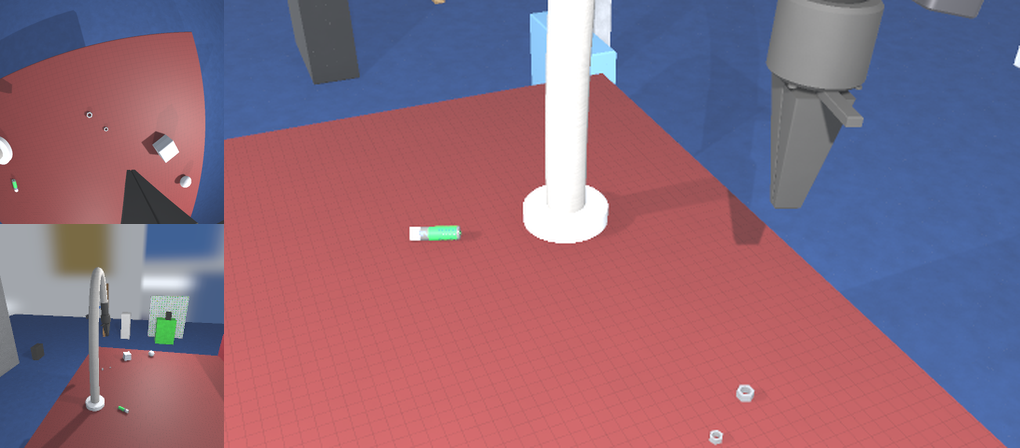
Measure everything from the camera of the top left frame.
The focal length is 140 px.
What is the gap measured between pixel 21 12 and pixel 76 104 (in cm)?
132.6

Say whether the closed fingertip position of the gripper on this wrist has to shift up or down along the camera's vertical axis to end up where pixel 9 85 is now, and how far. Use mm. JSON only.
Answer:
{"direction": "up", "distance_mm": 135}

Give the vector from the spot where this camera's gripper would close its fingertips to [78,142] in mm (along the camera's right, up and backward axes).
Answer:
(-104, -13, -215)

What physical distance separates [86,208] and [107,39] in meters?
1.165

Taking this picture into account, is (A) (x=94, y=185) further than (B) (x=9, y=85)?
Yes

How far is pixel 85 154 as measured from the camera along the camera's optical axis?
0.358 meters

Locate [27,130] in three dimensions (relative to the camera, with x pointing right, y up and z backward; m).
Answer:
(-0.222, -0.049, -0.323)

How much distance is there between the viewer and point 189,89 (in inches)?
14.19

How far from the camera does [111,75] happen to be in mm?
324

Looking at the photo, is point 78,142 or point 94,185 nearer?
point 78,142

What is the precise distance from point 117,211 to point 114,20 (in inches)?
51.77

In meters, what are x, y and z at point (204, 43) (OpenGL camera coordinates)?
(1.043, 0.750, -1.199)

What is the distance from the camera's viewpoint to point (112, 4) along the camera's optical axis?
3.312 feet

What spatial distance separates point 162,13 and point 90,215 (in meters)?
1.605

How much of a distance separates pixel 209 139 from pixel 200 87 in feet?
4.999

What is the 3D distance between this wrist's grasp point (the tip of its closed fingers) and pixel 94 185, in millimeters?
305

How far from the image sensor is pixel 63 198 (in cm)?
38.6

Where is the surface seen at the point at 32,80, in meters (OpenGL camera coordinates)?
(-0.192, 0.078, -0.299)

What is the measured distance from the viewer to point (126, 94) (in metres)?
0.339

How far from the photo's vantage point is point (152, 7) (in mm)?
1056

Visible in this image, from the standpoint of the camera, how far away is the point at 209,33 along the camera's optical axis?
118.4 centimetres

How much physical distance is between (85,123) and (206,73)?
1513 mm

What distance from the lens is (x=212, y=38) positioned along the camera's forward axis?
47.28 inches
